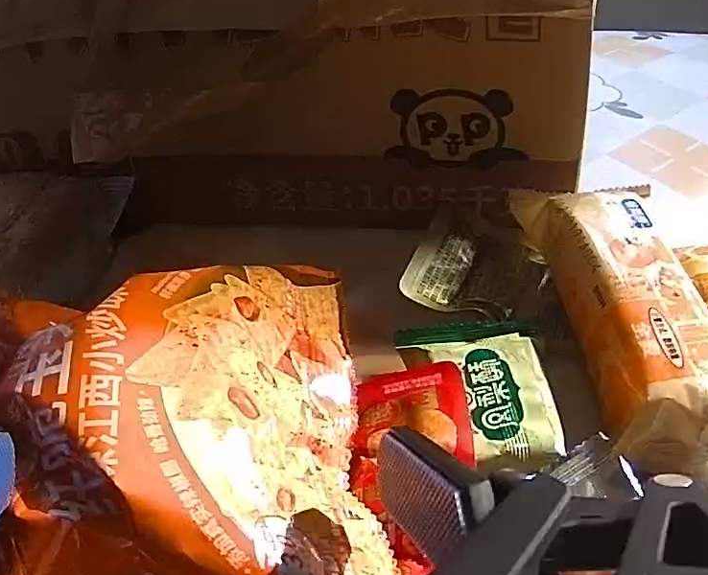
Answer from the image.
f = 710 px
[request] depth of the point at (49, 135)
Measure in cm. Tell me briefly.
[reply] I'd estimate 29.6 cm.
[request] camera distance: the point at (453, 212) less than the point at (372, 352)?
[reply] No
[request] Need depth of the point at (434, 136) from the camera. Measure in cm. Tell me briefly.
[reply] About 27.5 cm from the camera.
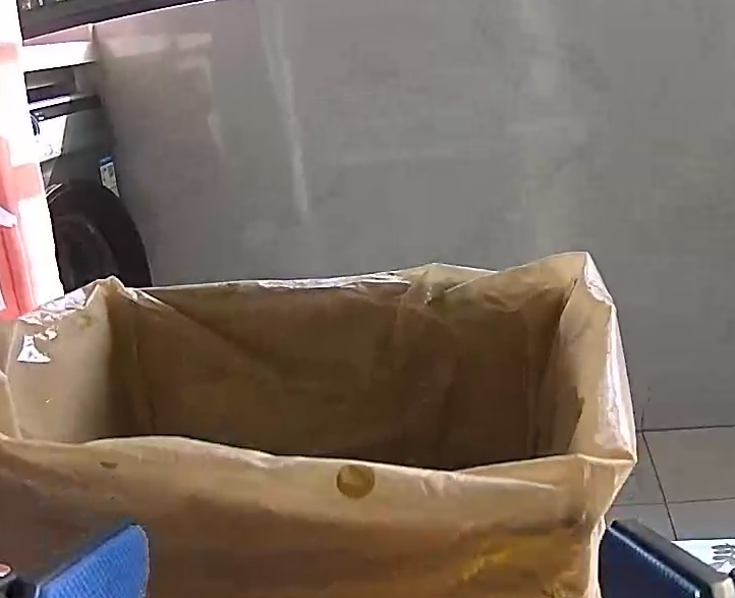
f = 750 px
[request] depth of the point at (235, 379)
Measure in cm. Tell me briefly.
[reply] I'd estimate 43.6 cm.
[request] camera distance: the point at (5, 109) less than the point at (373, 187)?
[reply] Yes
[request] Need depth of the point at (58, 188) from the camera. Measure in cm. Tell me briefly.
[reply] About 127.1 cm from the camera.
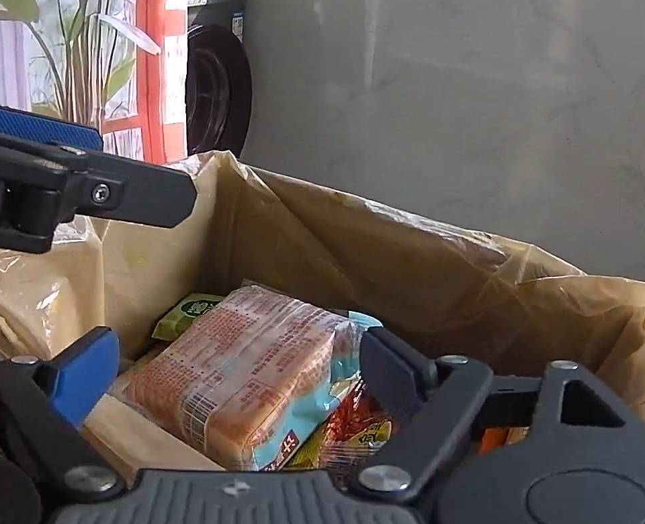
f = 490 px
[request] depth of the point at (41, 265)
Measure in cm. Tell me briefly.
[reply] I'd estimate 20.8 cm.
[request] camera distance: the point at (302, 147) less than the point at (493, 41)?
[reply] No
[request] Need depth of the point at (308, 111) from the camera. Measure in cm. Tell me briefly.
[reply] About 142.1 cm from the camera.
